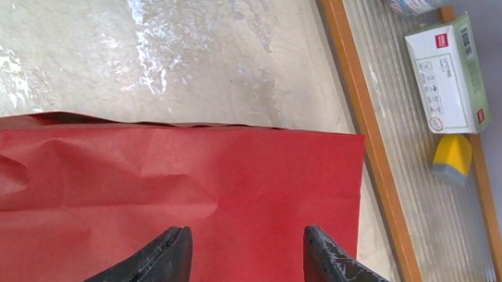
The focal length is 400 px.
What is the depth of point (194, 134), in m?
0.217
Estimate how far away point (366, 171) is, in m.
0.417
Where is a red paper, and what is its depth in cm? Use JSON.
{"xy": [90, 185], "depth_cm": 19.4}
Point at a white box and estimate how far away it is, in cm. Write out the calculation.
Position in the image: (441, 46)
Edge pixels: (436, 25), (465, 133)
Size in the image = sqrt((465 - 436)^2 + (133 - 25)^2) = 112 px
True size ≈ 11.2 cm
Distance from the camera = focal length * true size / size in the image = 400 * 11.2 / 112 = 40.0 cm
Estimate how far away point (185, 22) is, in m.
0.300
